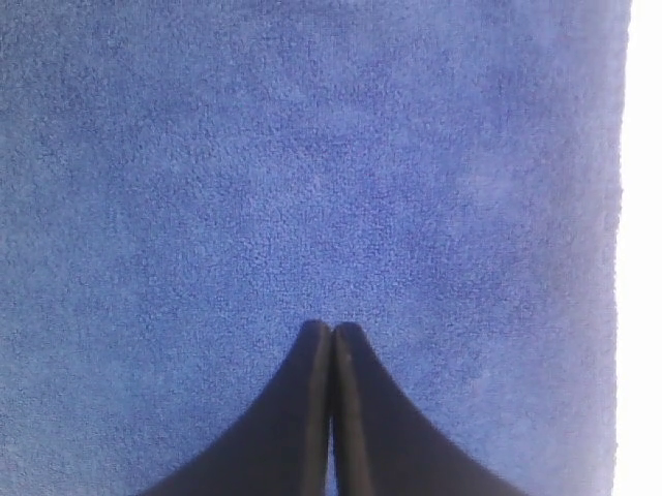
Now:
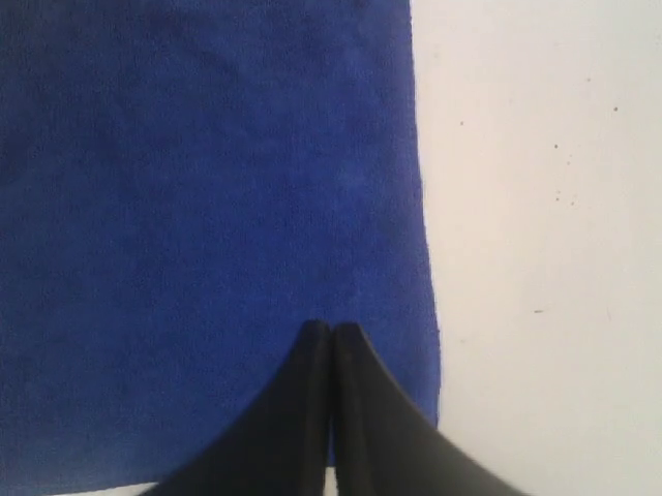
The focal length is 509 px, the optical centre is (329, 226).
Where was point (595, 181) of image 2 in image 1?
out of view
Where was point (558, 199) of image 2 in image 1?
out of view
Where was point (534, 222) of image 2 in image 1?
out of view
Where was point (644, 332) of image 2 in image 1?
out of view
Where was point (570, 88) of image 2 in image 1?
out of view
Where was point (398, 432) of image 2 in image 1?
on the gripper
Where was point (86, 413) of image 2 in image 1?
out of view
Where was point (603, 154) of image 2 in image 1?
out of view
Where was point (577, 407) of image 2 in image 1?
out of view
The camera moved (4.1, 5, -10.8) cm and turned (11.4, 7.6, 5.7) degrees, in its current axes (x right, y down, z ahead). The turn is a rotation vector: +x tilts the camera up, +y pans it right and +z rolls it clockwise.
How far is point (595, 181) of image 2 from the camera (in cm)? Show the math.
Same point in image 1: out of view, so can't triangulate
Depth ≈ 26.7 cm
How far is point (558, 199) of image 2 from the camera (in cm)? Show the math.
Same point in image 1: out of view, so can't triangulate
Depth ≈ 26.7 cm
